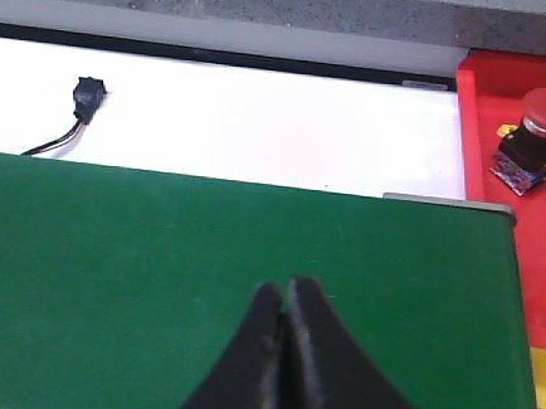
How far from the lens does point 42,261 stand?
13.32 inches

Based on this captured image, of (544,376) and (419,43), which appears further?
(419,43)

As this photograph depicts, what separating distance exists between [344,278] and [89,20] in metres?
0.333

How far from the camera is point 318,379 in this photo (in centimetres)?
8.1

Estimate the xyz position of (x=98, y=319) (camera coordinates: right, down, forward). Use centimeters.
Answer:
(-8.8, 5.8, 32.1)

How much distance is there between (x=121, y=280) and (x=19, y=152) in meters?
0.193

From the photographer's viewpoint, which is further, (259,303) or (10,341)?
(10,341)

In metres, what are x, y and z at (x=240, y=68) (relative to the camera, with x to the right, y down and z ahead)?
(-0.028, -0.118, 0.531)

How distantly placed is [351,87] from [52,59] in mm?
257

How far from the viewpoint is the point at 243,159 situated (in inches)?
18.67

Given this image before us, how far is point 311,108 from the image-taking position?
506 mm

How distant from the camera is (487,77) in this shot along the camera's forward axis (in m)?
0.499

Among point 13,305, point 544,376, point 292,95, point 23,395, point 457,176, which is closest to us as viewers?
point 23,395

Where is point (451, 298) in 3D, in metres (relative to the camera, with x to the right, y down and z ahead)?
(0.095, 0.050, 0.335)

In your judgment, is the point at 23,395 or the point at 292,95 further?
the point at 292,95

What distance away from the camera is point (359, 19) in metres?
0.462

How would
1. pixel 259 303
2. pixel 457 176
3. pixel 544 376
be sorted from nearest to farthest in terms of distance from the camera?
pixel 259 303 → pixel 544 376 → pixel 457 176

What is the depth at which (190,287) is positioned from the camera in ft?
1.090

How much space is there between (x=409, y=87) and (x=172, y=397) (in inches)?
13.18

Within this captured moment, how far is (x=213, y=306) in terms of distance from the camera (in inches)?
12.87

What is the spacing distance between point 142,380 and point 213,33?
0.310m

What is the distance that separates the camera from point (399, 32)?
467mm

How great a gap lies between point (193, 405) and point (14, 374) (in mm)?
260
